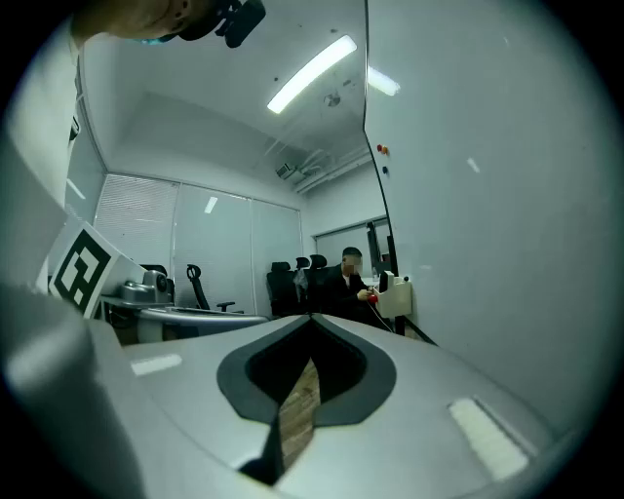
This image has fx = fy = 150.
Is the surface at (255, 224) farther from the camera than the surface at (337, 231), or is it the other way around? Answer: the surface at (337, 231)
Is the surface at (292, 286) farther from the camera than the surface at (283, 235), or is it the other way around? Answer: the surface at (283, 235)
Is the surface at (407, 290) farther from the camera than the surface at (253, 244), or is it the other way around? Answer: the surface at (253, 244)
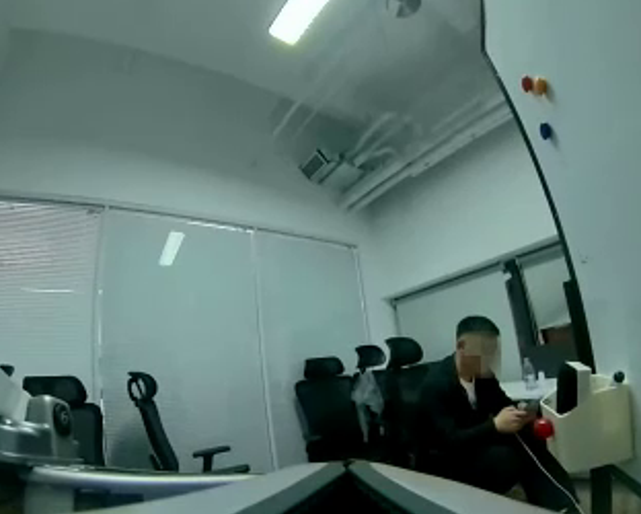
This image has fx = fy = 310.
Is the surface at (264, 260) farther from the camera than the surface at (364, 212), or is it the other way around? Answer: the surface at (364, 212)
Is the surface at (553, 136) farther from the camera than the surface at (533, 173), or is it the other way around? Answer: the surface at (533, 173)
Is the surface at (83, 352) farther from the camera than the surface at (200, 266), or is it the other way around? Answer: the surface at (200, 266)
